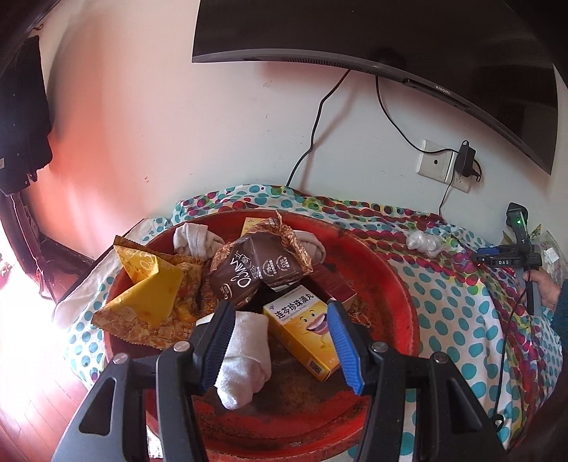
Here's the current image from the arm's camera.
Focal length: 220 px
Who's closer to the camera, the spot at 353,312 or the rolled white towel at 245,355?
the rolled white towel at 245,355
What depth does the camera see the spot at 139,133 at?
approx. 480 millimeters
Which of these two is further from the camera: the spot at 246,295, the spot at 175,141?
the spot at 175,141
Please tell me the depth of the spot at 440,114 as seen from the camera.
approx. 324 millimeters
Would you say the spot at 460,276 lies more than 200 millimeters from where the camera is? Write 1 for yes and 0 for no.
1
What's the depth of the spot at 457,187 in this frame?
approx. 400 millimeters
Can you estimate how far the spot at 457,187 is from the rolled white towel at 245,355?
approx. 582 millimeters
